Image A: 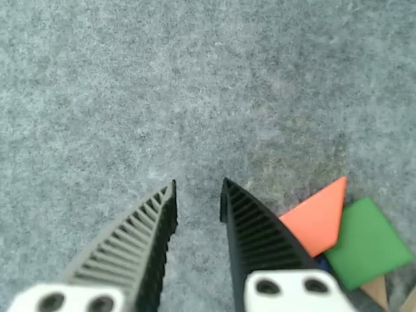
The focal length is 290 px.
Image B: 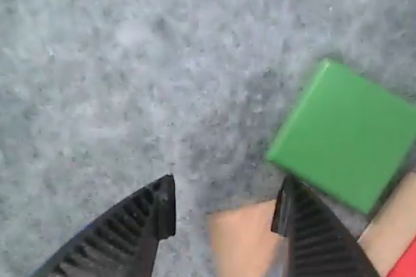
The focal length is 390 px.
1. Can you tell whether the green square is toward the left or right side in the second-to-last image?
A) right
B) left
A
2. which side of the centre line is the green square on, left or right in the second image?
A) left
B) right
B
